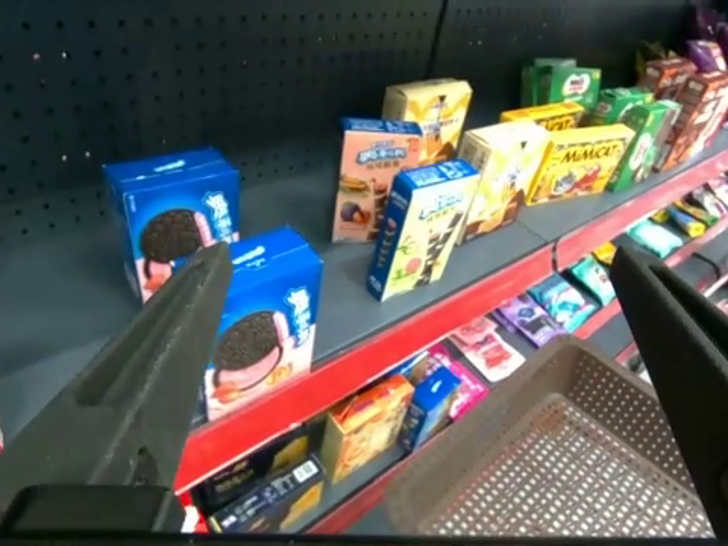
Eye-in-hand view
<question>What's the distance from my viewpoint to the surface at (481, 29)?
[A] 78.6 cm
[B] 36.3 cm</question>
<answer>A</answer>
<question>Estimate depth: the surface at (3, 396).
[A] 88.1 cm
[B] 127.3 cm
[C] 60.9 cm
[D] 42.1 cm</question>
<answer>D</answer>
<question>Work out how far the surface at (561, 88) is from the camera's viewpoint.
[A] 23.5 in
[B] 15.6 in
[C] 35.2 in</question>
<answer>C</answer>
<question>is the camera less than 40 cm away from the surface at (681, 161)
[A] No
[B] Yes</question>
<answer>A</answer>
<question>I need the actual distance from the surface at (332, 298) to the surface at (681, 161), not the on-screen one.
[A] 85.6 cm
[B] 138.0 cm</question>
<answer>A</answer>
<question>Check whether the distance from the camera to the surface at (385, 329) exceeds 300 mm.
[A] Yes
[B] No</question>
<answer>A</answer>
